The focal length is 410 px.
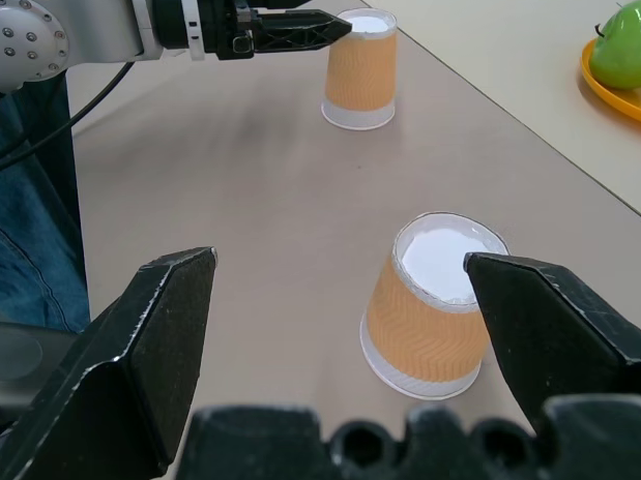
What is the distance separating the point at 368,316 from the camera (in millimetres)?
237

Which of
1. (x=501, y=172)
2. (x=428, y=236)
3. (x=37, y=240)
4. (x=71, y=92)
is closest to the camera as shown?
(x=428, y=236)

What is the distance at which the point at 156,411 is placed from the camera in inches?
2.52

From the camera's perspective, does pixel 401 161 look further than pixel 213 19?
Yes

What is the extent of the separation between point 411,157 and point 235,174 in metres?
0.151

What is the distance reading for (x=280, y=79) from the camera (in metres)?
0.440

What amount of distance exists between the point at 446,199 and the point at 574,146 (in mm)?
142

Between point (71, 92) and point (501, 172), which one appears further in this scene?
point (71, 92)

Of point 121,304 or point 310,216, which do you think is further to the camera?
point 310,216

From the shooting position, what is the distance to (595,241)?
0.296 metres

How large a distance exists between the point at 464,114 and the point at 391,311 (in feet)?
0.901

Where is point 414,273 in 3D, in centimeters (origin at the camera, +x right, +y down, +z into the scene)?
(4.2, 1.5, 18.4)

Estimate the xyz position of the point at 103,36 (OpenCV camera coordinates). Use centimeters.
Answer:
(-14.7, -13.8, 27.4)

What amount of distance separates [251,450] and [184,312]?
0.127 feet

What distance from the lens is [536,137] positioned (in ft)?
1.235

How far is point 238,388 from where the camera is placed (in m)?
0.227

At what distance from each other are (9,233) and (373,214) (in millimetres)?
553

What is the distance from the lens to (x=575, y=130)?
0.381 m

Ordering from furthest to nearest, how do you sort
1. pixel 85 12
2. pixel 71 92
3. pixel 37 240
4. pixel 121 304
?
pixel 37 240
pixel 71 92
pixel 85 12
pixel 121 304

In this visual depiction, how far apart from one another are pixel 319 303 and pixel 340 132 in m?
0.182

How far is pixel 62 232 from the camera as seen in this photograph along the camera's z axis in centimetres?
63.6

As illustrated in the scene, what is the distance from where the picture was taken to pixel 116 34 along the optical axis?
276mm

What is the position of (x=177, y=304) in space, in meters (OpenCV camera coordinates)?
(-0.026, 0.012, 0.074)
